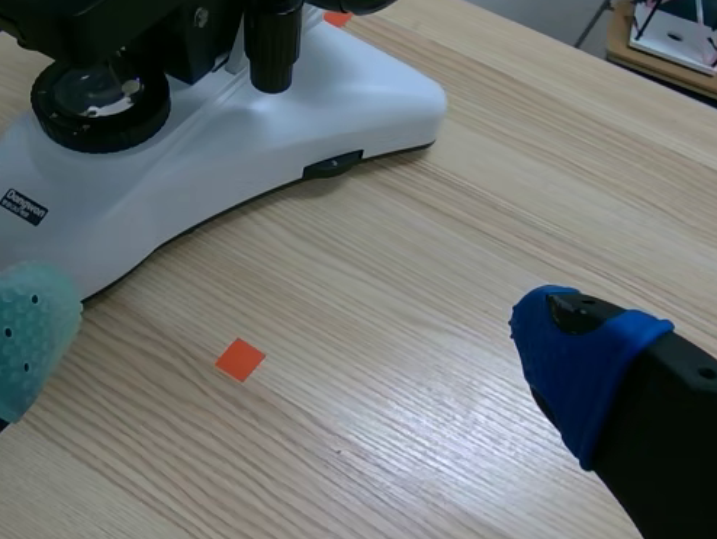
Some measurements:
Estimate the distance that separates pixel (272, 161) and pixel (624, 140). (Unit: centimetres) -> Close to 28.6 centimetres.
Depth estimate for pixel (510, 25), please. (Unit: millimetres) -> Looks like 515 millimetres.
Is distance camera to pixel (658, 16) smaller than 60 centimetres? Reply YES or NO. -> NO
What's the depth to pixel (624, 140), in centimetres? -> About 44.9 centimetres from the camera.
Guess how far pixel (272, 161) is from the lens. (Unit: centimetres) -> 32.9 centimetres, roughly.
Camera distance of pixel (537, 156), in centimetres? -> Approximately 42.5 centimetres.
